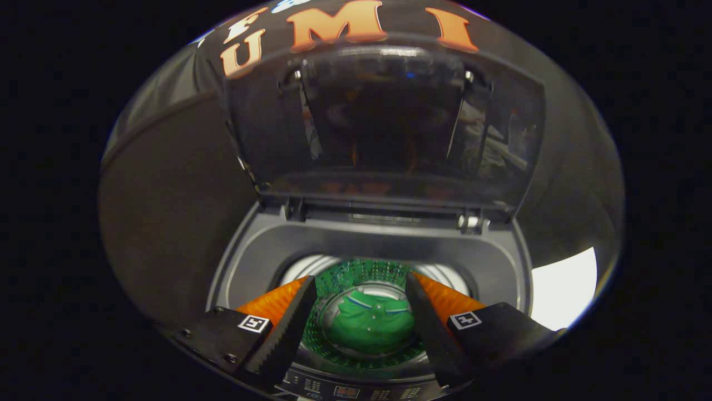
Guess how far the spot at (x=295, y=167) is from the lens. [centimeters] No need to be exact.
21 centimetres

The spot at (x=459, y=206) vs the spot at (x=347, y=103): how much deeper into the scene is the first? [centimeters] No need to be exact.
5 centimetres

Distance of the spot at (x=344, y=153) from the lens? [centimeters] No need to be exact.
19 centimetres

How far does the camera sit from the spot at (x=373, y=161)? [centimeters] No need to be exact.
19 centimetres

